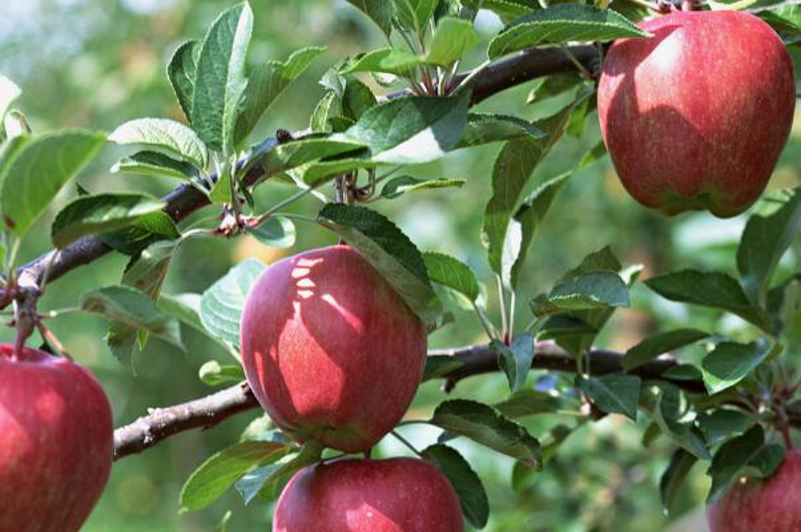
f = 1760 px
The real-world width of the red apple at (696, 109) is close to 7.7 cm.
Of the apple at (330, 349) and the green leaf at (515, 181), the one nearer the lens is the apple.
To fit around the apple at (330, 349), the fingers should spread 7.6 cm.
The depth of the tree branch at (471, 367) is 76.5 cm.
